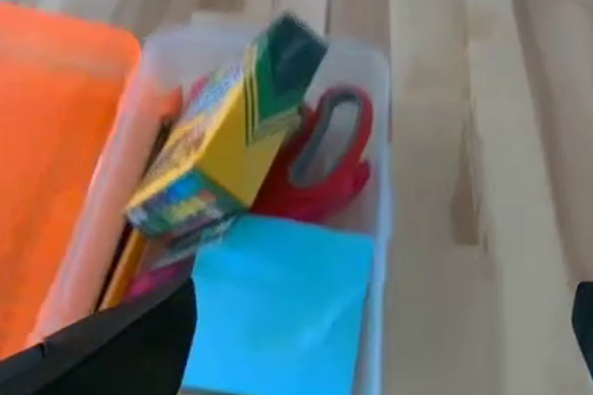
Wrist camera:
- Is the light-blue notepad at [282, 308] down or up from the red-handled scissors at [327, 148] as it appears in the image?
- down
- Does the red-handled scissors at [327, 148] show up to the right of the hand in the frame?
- no
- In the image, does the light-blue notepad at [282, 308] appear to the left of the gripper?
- yes
